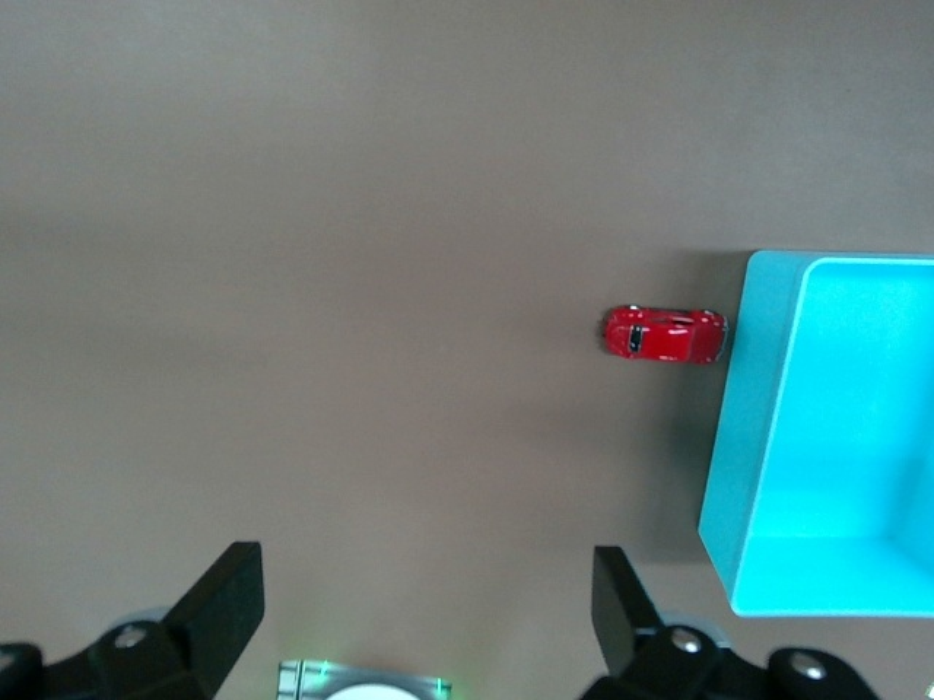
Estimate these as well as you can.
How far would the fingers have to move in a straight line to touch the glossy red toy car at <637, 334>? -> approx 36.8 centimeters
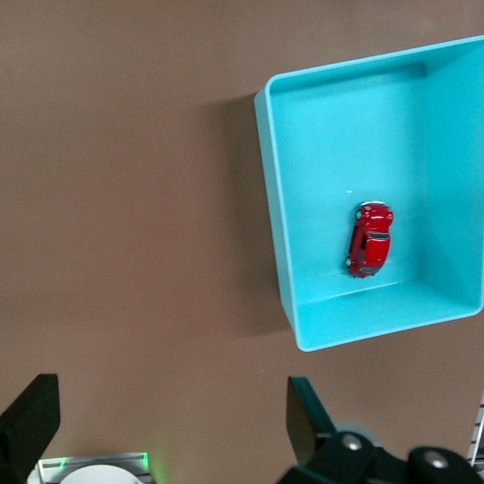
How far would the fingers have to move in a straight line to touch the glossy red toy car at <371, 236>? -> approx 42.8 centimeters
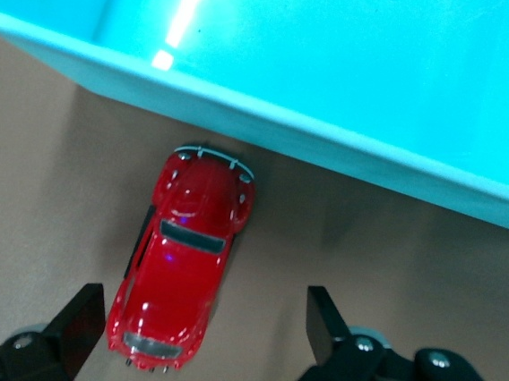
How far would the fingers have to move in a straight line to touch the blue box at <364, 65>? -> approx 15.2 centimeters
